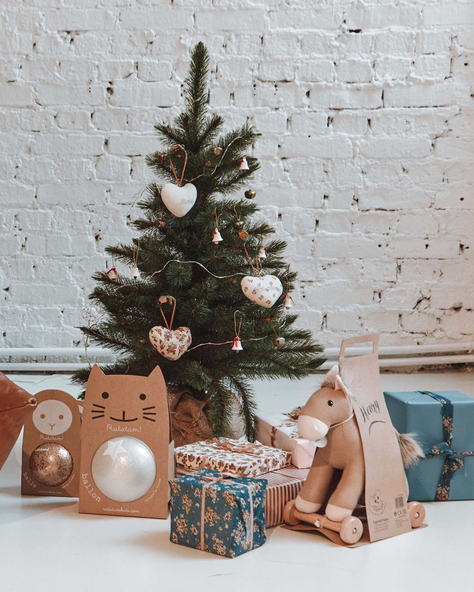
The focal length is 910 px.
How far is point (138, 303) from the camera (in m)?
1.637
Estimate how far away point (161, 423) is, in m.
1.386
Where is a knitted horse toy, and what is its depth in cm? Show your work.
Pixel: (338, 450)
Endpoints: (334, 366), (342, 520)
Size in the image = sqrt((342 - 334)**2 + (520 - 366)**2) = 154 px
True size ~ 22.5 cm
Depth = focal length * true size / size in the image = 910 * 22.5 / 154 = 133.0 cm
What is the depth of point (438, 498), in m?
1.462
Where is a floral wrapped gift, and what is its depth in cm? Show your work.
Pixel: (230, 457)
Endpoints: (174, 454), (291, 459)
Size in the image = sqrt((291 - 174)**2 + (459 - 454)**2) = 117 px
True size ~ 18.5 cm
Depth = focal length * true size / size in the image = 910 * 18.5 / 117 = 143.9 cm
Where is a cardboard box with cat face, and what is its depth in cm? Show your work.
Pixel: (126, 446)
Endpoints: (126, 374), (126, 515)
Size in the image = 515 - 374 = 141 px
True size ~ 21.6 cm
Depth = focal length * true size / size in the image = 910 * 21.6 / 141 = 139.4 cm
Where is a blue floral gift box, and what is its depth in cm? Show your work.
Pixel: (218, 513)
Endpoints: (170, 502), (264, 522)
Size in the image = sqrt((264 - 170)**2 + (522 - 502)**2) = 96 px
True size ~ 13.5 cm
Depth = focal length * true size / size in the image = 910 * 13.5 / 96 = 128.0 cm
